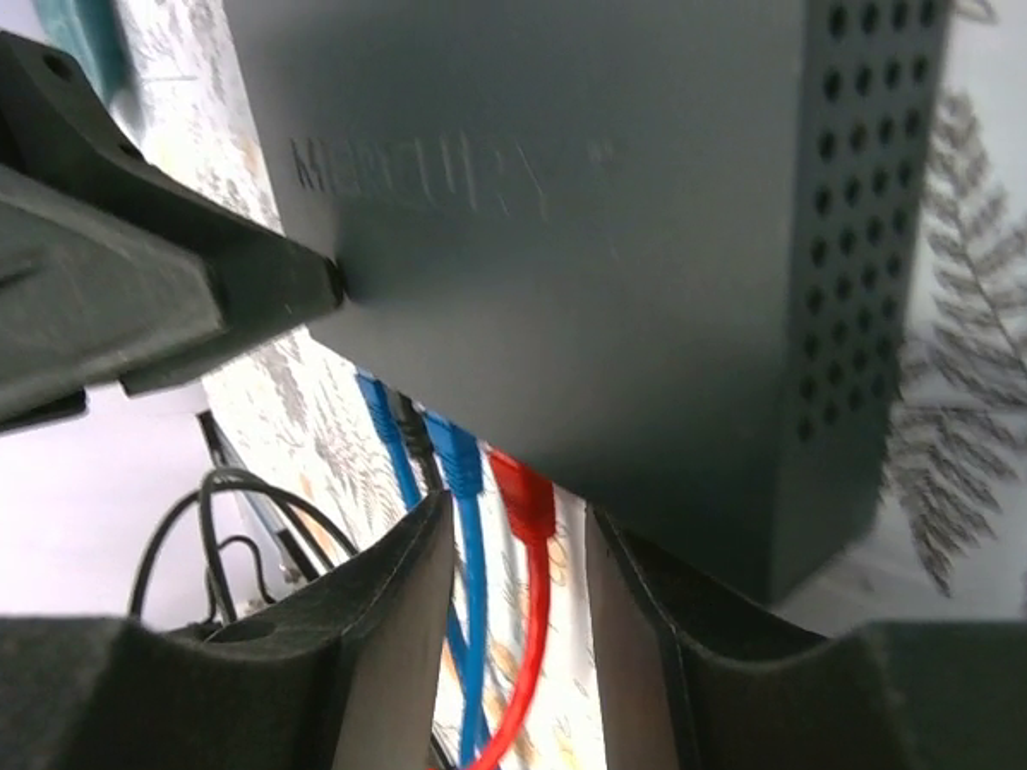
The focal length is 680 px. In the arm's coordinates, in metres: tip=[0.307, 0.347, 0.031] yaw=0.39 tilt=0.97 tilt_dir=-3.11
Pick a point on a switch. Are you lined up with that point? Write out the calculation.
Switch: pixel (628, 223)
Going straight down, the gripper lands at: (518, 505)
Offset right in the picture ≈ 0.037 m
Offset up in the picture ≈ 0.074 m
Picture right, in the arm's axes = (cos(yaw), sin(yaw)) = (cos(0.39), sin(0.39)) = (0.925, 0.380)
Picture up, in the arm's axes = (-sin(yaw), cos(yaw)) = (-0.380, 0.925)
Move = offset right * picture right + offset up * picture up = 0.037 * (0.925, 0.380) + 0.074 * (-0.380, 0.925) = (0.006, 0.083) m
Target = tip + move = (0.307, 0.347) + (0.006, 0.083) = (0.313, 0.430) m
Length of the move = sqrt(0.006^2 + 0.083^2) = 0.083 m
Lined up (within 0.02 m)? 0.083 >= 0.02, so no
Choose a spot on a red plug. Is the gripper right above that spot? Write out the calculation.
Red plug: pixel (525, 489)
Going straight down, the gripper lands at: (518, 505)
Offset right in the picture ≈ 0.001 m
Offset up in the picture ≈ 0.004 m
Picture right, in the arm's axes = (cos(yaw), sin(yaw)) = (cos(0.39), sin(0.39)) = (0.925, 0.380)
Picture up, in the arm's axes = (-sin(yaw), cos(yaw)) = (-0.380, 0.925)
Move = offset right * picture right + offset up * picture up = 0.001 * (0.925, 0.380) + 0.004 * (-0.380, 0.925) = (-0.001, 0.004) m
Target = tip + move = (0.307, 0.347) + (-0.001, 0.004) = (0.306, 0.351) m
Length of the move = sqrt((-0.001)^2 + 0.004^2) = 0.004 m
Lined up (within 0.02 m)? 0.004 < 0.02, so yes
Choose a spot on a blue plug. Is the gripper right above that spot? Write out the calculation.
Blue plug: pixel (456, 453)
Going straight down, the gripper lands at: (518, 505)
Offset right in the picture ≈ -0.025 m
Offset up in the picture ≈ -0.001 m
Picture right, in the arm's axes = (cos(yaw), sin(yaw)) = (cos(0.39), sin(0.39)) = (0.925, 0.380)
Picture up, in the arm's axes = (-sin(yaw), cos(yaw)) = (-0.380, 0.925)
Move = offset right * picture right + offset up * picture up = -0.025 * (0.925, 0.380) + (-0.001) * (-0.380, 0.925) = (-0.023, -0.010) m
Target = tip + move = (0.307, 0.347) + (-0.023, -0.010) = (0.284, 0.337) m
Length of the move = sqrt((-0.023)^2 + (-0.010)^2) = 0.025 m
Lined up (within 0.02 m)? 0.025 >= 0.02, so no
